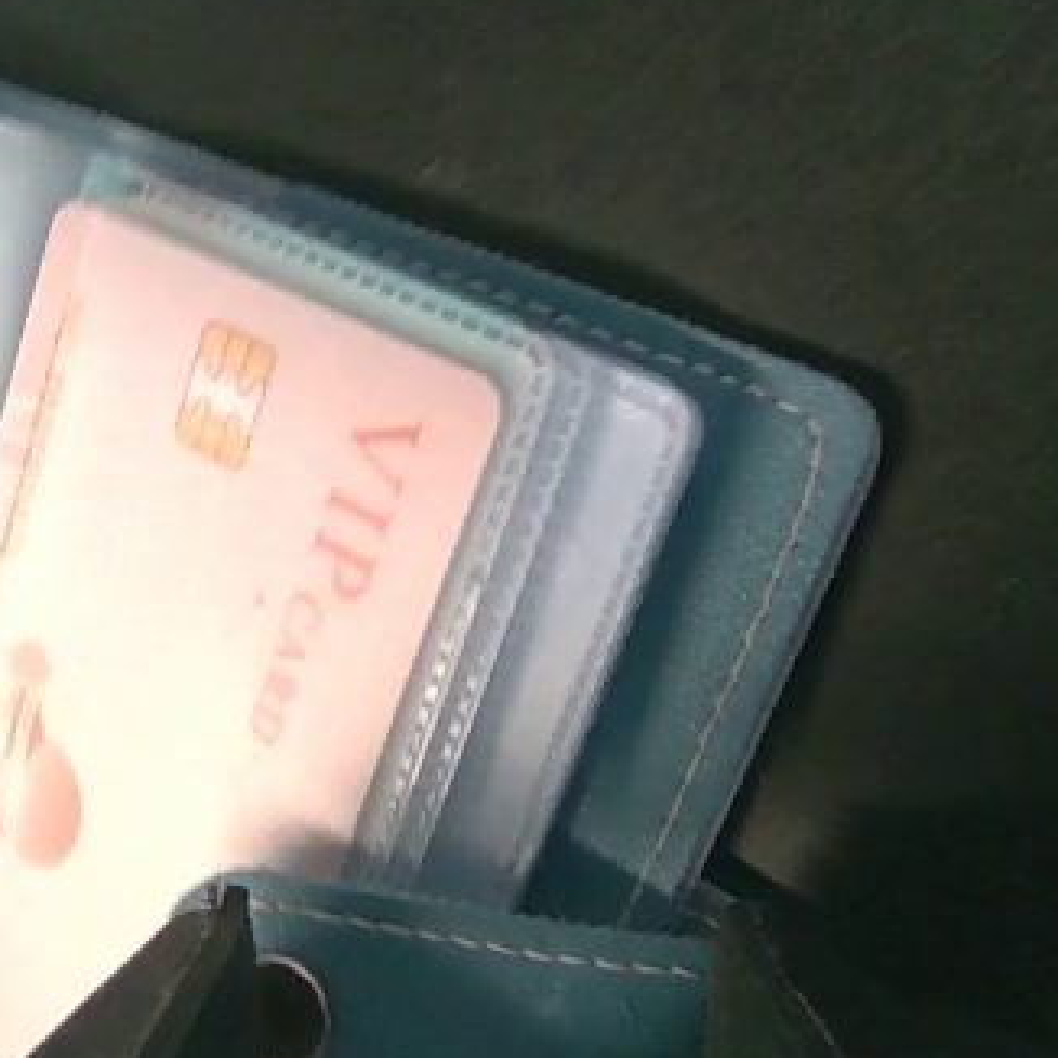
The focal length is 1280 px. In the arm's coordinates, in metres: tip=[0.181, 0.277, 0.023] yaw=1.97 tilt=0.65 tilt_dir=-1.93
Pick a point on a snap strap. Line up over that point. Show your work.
Snap strap: at (449, 1043)
Going straight down, the gripper lands at: (484, 971)
Gap right in the picture ≈ -0.002 m
Gap up in the picture ≈ -0.006 m
Picture right, in the arm's axes = (cos(yaw), sin(yaw)) = (cos(1.97), sin(1.97)) = (-0.389, 0.921)
Picture up, in the arm's axes = (-sin(yaw), cos(yaw)) = (-0.921, -0.389)
Move = gap right * picture right + gap up * picture up = -0.002 * (-0.389, 0.921) + (-0.006) * (-0.921, -0.389) = (0.006, 0.000) m
Goal = tip + move = (0.181, 0.277) + (0.006, 0.000) = (0.187, 0.277) m
Length of the move = sqrt(0.006^2 + 0.000^2) = 0.006 m
Lined up before moving (within 0.02 m)? 0.006 < 0.02, so yes
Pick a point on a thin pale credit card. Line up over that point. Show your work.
Thin pale credit card: at (235, 478)
Going straight down, the gripper lands at: (484, 971)
Gap right in the picture ≈ -0.026 m
Gap up in the picture ≈ 0.037 m
Picture right, in the arm's axes = (cos(yaw), sin(yaw)) = (cos(1.97), sin(1.97)) = (-0.389, 0.921)
Picture up, in the arm's axes = (-sin(yaw), cos(yaw)) = (-0.921, -0.389)
Move = gap right * picture right + gap up * picture up = -0.026 * (-0.389, 0.921) + 0.037 * (-0.921, -0.389) = (-0.024, -0.038) m
Goal = tip + move = (0.181, 0.277) + (-0.024, -0.038) = (0.157, 0.239) m
Length of the move = sqrt((-0.024)^2 + (-0.038)^2) = 0.045 m
Lined up before moving (within 0.02 m)? 0.045 >= 0.02, so no
